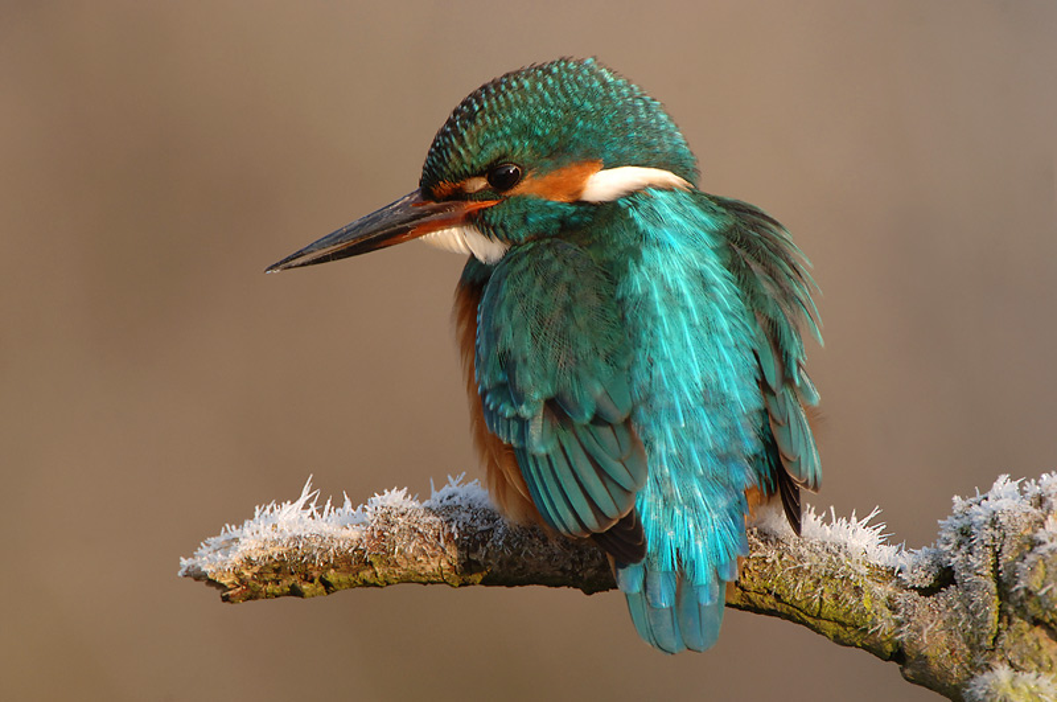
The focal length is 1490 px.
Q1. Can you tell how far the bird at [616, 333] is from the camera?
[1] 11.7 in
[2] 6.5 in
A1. 1

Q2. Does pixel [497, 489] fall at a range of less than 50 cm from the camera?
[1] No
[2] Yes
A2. 2

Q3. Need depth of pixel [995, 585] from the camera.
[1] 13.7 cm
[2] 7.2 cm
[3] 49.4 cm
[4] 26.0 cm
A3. 4

